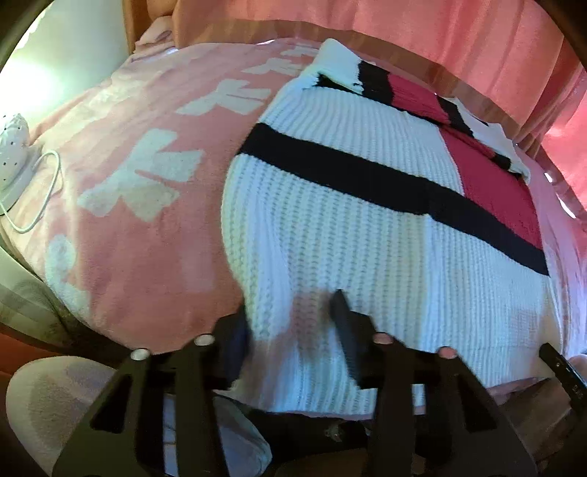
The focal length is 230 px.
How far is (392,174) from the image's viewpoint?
7.01 inches

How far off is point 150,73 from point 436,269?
20.35 inches

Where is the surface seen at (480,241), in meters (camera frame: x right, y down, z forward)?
(0.182, 0.000, 0.162)

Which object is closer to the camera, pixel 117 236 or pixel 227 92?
pixel 117 236

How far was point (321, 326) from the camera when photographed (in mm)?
114

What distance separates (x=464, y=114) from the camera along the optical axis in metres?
0.320

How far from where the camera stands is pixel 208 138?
18.6 cm

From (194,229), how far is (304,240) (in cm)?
7.5

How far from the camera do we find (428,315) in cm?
12.1

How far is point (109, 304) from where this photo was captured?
4.41 inches

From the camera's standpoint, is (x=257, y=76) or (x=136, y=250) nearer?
(x=136, y=250)

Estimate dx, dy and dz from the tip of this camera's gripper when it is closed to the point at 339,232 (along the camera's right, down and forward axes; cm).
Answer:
(3.1, -4.0, 1.1)

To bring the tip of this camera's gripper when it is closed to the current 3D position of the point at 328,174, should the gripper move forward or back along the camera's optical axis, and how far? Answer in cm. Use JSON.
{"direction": "forward", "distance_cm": 3.4}

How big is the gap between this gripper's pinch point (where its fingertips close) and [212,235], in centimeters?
6.6

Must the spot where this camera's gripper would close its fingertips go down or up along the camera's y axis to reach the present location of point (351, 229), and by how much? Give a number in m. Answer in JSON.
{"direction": "up", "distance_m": 0.042}

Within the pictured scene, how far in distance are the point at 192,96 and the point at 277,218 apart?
22.5 centimetres

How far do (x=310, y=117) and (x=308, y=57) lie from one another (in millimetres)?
296

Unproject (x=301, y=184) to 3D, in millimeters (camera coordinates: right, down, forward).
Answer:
(7, -39, 155)

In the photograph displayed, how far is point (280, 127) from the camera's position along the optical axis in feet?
0.603

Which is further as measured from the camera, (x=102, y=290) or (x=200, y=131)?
(x=200, y=131)

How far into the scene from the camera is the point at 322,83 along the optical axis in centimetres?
25.2

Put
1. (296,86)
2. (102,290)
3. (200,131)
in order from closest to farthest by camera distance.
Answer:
(102,290), (200,131), (296,86)

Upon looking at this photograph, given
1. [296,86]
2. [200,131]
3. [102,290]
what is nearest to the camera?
[102,290]

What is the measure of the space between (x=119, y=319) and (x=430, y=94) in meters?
0.505

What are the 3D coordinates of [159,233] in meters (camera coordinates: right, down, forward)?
(-0.094, -0.005, 0.140)

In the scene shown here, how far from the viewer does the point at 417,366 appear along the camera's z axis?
0.207 ft

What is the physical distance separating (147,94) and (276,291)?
1.113 feet
